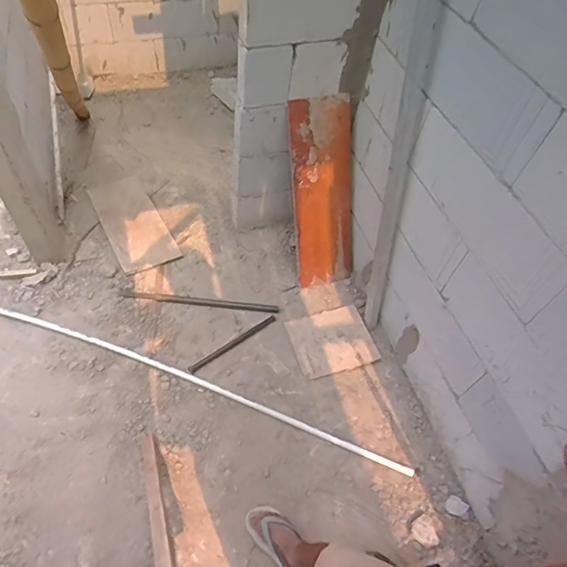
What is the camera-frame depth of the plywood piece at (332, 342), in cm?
165.1
